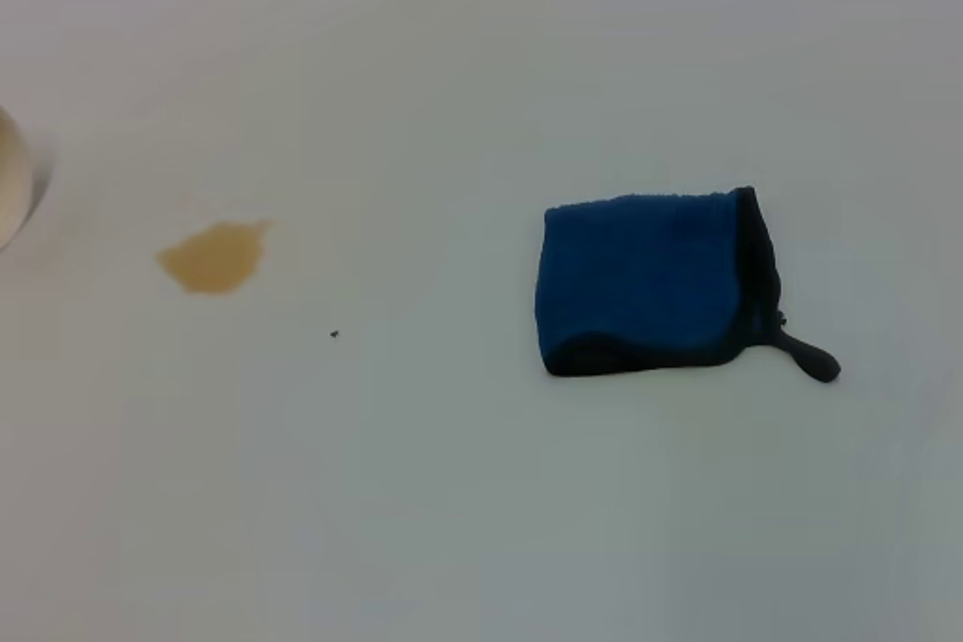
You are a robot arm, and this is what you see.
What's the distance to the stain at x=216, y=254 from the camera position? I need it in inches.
25.0 in.

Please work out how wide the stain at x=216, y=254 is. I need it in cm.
5.2 cm.

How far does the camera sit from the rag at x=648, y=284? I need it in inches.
23.3 in.

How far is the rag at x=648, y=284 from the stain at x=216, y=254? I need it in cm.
24.2 cm.

